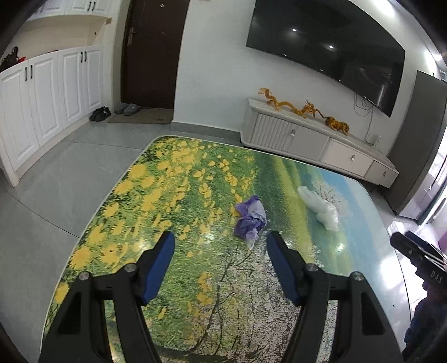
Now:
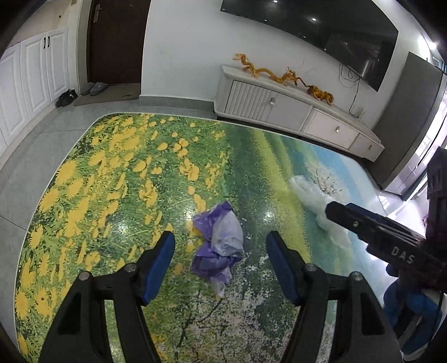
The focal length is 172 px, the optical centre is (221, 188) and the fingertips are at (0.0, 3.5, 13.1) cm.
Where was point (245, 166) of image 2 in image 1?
[267, 180]
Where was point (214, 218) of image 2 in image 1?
[248, 205]
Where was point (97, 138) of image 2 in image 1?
[160, 152]
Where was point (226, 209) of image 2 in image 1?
[256, 199]
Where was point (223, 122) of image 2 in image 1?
[251, 150]
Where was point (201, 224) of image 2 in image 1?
[240, 208]
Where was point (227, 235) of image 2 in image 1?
[257, 210]
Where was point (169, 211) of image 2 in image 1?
[220, 201]
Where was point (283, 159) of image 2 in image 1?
[295, 177]
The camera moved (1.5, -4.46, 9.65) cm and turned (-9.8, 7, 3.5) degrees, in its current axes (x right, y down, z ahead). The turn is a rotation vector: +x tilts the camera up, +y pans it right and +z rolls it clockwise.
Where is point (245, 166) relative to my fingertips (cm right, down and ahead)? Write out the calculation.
Same point in image 1: (267, 180)
Lens distortion: small
Without the rotation = (267, 180) rotated by (9.8, -7, -3.5) degrees = (244, 148)
Shift in y = 148 - 166 = -18 px
Pixels from centre = 148 - 188 = -40 px
Depth = (focal length · move down - pixels from centre · move ahead) / shift = (172 · (-4.46) - (-40) · 9.65) / (-18) = (-767.12 - (-386)) / (-18) = -381.12 / (-18) = 21.2 cm
Right of the camera = (x - centre x) · depth / focal length = (245 - 221) · 21.2 / 172 = 3.0 cm
Down from the camera = (y - centre y) · depth / focal length = (166 - 188) · 21.2 / 172 = -2.7 cm
From the fingertips = (right, down, depth) - fingertips = (3.0, -2.7, 21.2) - (0.0, 3.5, 13.1) = (3.0, -6.2, 8.1) cm
Between the fingers? no
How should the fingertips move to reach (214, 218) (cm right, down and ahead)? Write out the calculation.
Same point in image 1: (248, 205)
Lens distortion: small
Without the rotation = (248, 205) rotated by (9.8, -7, -3.5) degrees = (227, 174)
Shift in y = 174 - 218 = -44 px
Pixels from centre = 174 - 188 = -14 px
Depth = (focal length · move down - pixels from centre · move ahead) / shift = (172 · (-4.46) - (-14) · 9.65) / (-44) = (-767.12 - (-135.1)) / (-44) = -632.02 / (-44) = 14.4 cm
Right of the camera = (x - centre x) · depth / focal length = (214 - 221) · 14.4 / 172 = -0.6 cm
Down from the camera = (y - centre y) · depth / focal length = (218 - 188) · 14.4 / 172 = 2.5 cm
From the fingertips = (right, down, depth) - fingertips = (-0.6, 2.5, 14.4) - (0.0, 3.5, 13.1) = (-0.6, -1.0, 1.3) cm
Between the fingers? no
